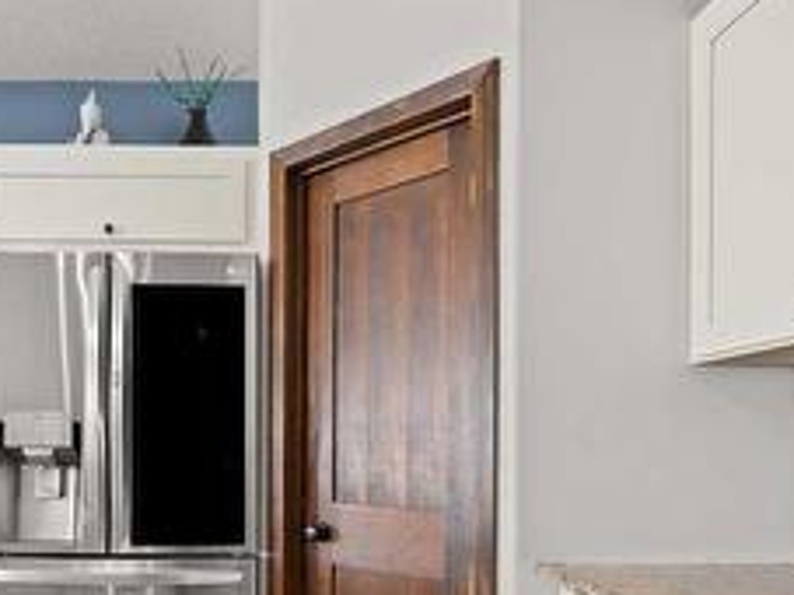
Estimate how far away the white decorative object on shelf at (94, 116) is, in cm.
408.6
